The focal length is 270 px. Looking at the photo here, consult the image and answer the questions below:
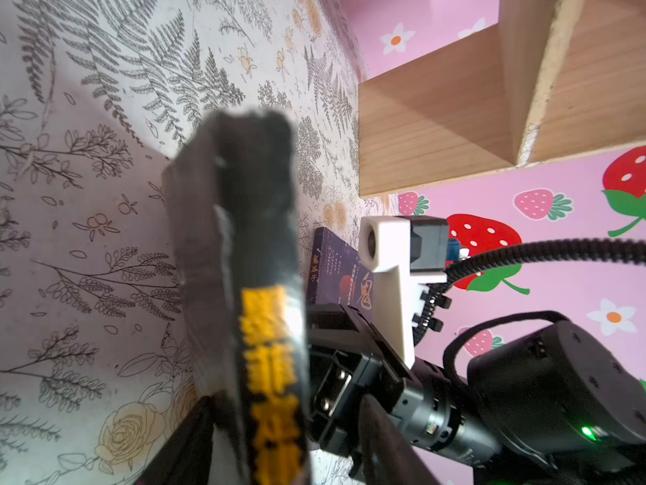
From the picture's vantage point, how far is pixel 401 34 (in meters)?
0.58

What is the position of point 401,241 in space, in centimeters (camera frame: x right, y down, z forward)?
(4.3, 0.0, 16.3)

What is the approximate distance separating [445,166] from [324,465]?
0.39 m

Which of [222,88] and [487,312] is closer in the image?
[222,88]

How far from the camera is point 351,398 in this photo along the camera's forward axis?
0.508 ft

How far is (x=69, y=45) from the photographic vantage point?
11.7cm

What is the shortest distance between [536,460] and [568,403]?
40 millimetres

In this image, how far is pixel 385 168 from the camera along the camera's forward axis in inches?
18.19

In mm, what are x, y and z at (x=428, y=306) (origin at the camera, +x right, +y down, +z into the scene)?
(68, 40, 188)

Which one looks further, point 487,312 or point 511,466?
point 487,312

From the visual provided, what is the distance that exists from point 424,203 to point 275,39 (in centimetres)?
61.3

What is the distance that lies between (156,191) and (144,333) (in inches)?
2.94

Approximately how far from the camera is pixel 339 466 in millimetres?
320

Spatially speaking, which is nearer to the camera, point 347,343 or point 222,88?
point 347,343

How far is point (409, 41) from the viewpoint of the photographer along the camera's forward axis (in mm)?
593

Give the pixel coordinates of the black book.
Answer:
[248, 251]

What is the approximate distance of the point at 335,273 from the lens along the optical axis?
0.32 metres

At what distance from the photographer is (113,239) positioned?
0.12 m
